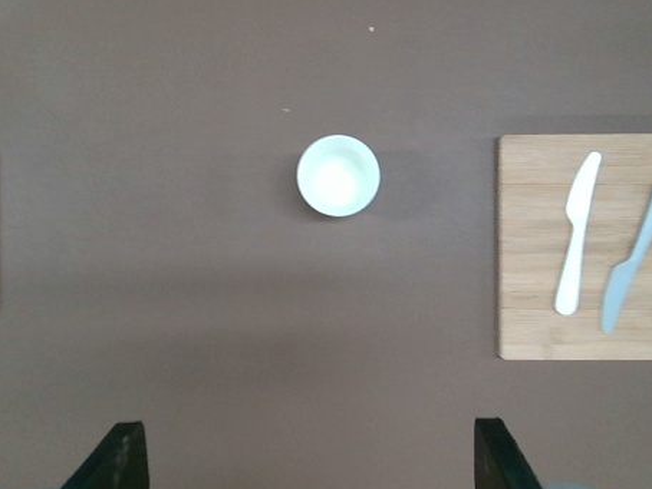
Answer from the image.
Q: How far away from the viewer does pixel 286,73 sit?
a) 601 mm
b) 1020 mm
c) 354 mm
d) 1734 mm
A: a
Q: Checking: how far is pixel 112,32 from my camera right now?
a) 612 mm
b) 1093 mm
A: a
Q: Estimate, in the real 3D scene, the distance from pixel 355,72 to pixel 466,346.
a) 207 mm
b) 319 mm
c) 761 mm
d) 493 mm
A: b
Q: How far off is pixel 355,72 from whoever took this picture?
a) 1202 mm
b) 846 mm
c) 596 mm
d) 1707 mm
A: c
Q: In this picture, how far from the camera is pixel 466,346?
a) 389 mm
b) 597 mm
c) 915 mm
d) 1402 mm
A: b
